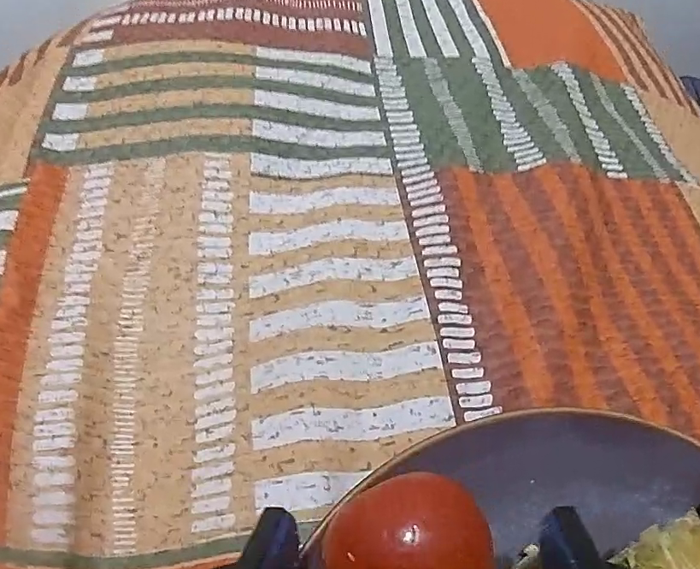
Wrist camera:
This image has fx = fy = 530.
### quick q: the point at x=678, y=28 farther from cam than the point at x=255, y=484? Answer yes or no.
Yes.

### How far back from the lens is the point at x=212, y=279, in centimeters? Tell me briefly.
Roughly 22.6 centimeters.

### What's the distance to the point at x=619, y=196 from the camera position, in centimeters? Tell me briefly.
Looks like 28.0 centimeters.

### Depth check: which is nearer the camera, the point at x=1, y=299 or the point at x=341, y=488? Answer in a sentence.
The point at x=341, y=488 is closest.

